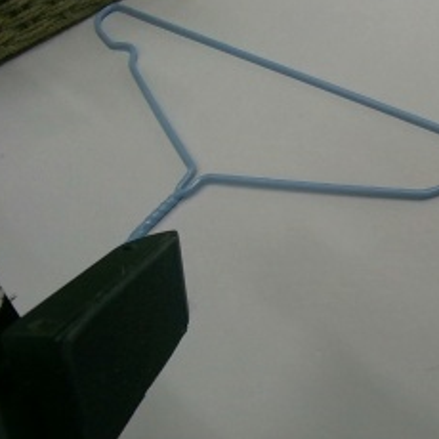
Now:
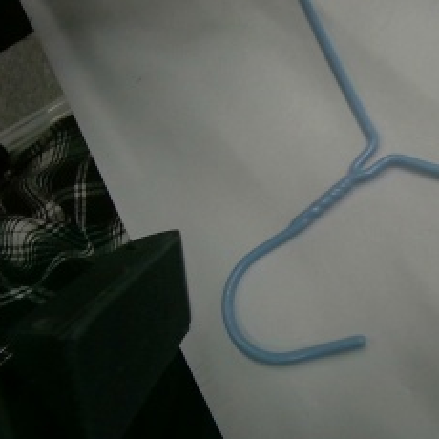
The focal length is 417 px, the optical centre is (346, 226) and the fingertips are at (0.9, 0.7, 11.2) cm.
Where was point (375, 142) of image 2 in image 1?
[193, 168]
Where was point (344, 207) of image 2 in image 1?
[172, 218]
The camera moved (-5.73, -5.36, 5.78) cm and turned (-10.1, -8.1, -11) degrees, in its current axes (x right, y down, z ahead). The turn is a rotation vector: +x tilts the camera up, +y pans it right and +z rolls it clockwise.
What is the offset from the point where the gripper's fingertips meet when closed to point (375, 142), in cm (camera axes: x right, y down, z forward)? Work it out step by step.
Same point in image 1: (193, 168)
Lens distortion: small
Without the rotation = (193, 168) rotated by (10.1, 8.1, 11) degrees = (272, 71)
Shift in x = 272 − 375 = -103 px
Pixels from centre = 272 − 346 = -74 px
Depth = (focal length × move right − pixels from centre × move ahead) ÷ shift = (417 × (-5.73) − (-74) × 5.78) ÷ (-103) = (-2389.41 − (-427.72)) ÷ (-103) = -1961.69 ÷ (-103) = 19.0 cm
Right of the camera = (x − centre x) × depth ÷ focal length = (375 − 346) × 19.0 ÷ 417 = 1.3 cm
Down from the camera = (y − centre y) × depth ÷ focal length = (142 − 226) × 19.0 ÷ 417 = -3.8 cm
Offset = (right, down, depth) − fingertips = (1.3, -3.8, 19.0) − (0.9, 0.7, 11.2) = (0.4, -4.5, 7.8) cm
Between the fingers? no
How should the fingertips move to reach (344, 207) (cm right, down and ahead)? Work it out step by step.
Same point in image 1: (172, 218)
Lens distortion: small
Without the rotation = (172, 218) rotated by (10.1, 8.1, 11) degrees = (246, 119)
Shift in x = 246 − 344 = -98 px
Pixels from centre = 246 − 346 = -100 px
Depth = (focal length × move right − pixels from centre × move ahead) ÷ shift = (417 × (-5.73) − (-100) × 5.78) ÷ (-98) = (-2389.41 − (-578)) ÷ (-98) = -1811.41 ÷ (-98) = 18.5 cm
Right of the camera = (x − centre x) × depth ÷ focal length = (344 − 346) × 18.5 ÷ 417 = -0.1 cm
Down from the camera = (y − centre y) × depth ÷ focal length = (207 − 226) × 18.5 ÷ 417 = -0.8 cm
Offset = (right, down, depth) − fingertips = (-0.1, -0.8, 18.5) − (0.9, 0.7, 11.2) = (-1.0, -1.5, 7.3) cm
Between the fingers? no
